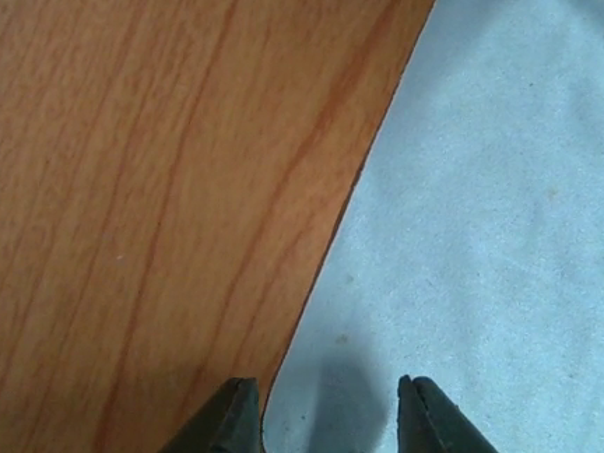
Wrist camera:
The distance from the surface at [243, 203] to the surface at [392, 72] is 1.6 inches.
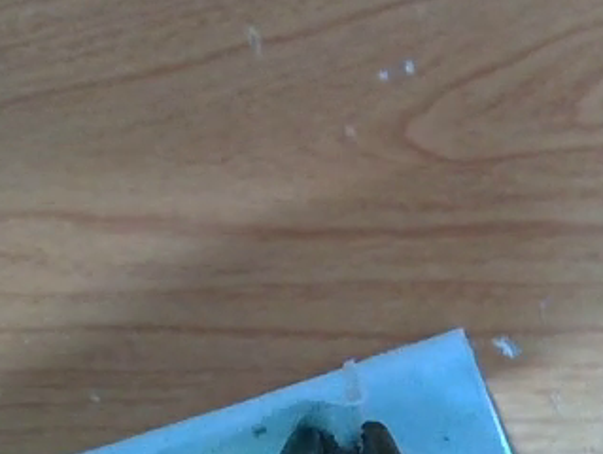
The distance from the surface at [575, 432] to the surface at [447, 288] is 1.3 inches.
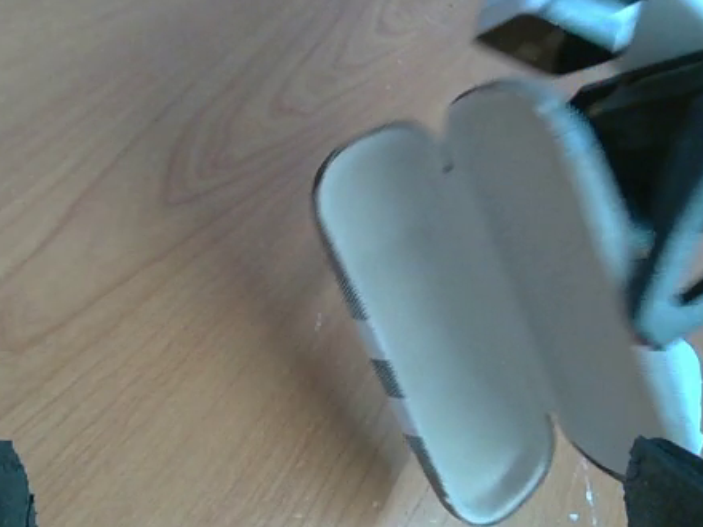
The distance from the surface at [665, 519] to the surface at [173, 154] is 9.7 inches.
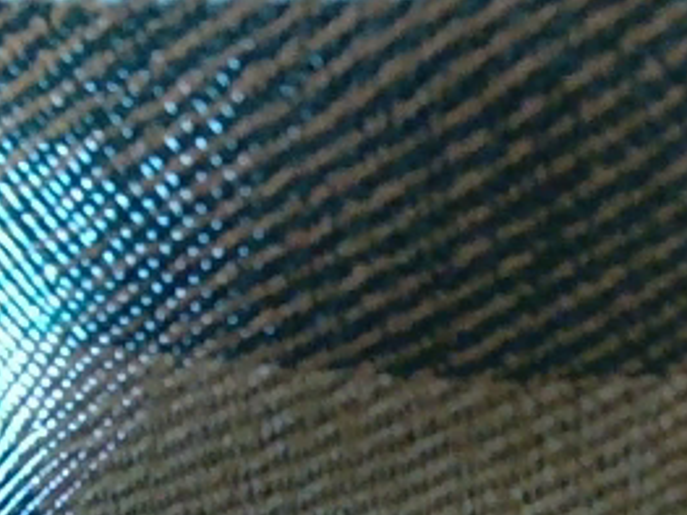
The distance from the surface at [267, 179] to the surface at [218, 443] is 0.6 inches.
